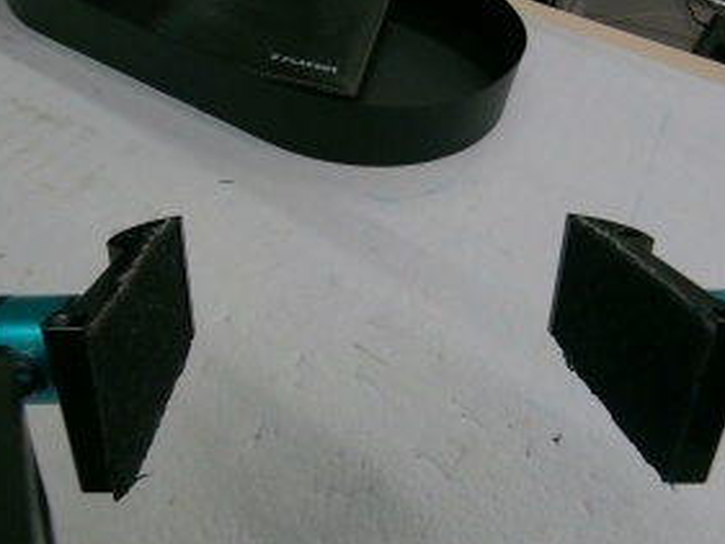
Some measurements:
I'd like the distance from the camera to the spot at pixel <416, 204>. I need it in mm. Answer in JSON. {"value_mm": 226}
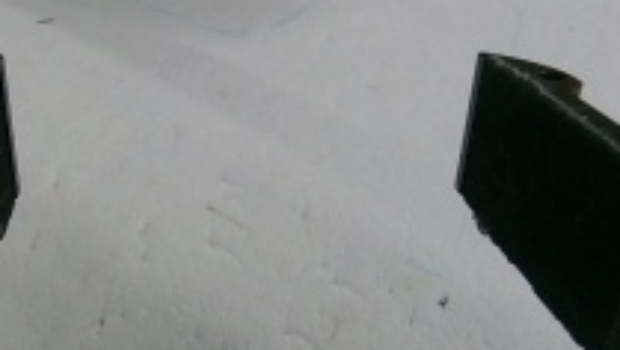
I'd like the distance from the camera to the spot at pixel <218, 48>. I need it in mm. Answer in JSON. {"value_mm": 213}
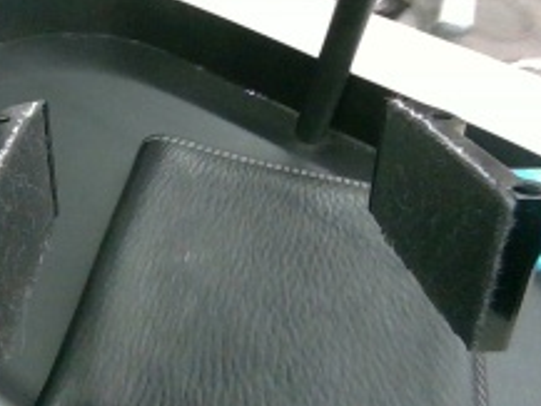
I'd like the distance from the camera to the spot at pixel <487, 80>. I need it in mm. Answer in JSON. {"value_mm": 283}
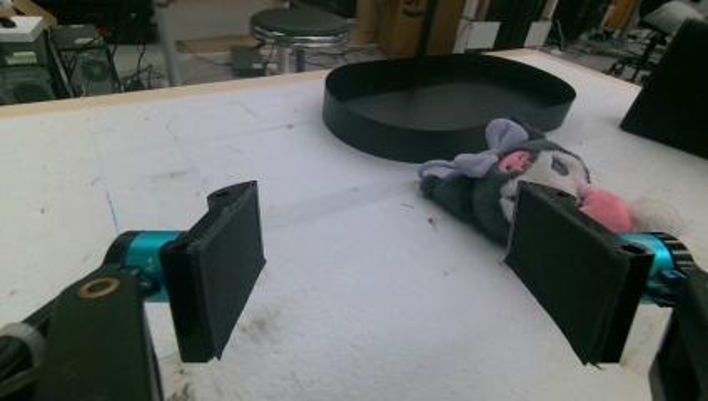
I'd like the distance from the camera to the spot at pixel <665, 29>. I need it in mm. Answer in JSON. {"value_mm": 2451}
